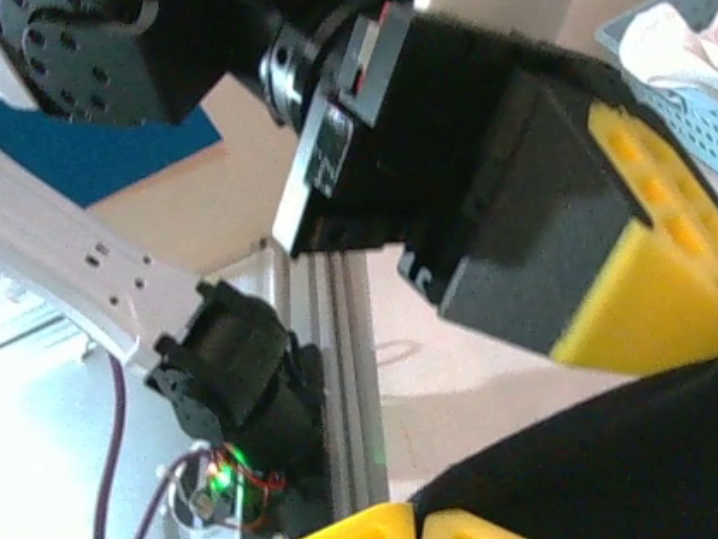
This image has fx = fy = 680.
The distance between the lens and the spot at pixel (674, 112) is 54.1 centimeters.
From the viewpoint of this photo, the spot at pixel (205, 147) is 71.3 centimeters away.
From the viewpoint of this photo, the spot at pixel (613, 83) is 16.6 centimeters away.
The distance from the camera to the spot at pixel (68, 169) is 71.5 centimeters.
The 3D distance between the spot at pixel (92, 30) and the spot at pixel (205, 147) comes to 50.0 centimeters.
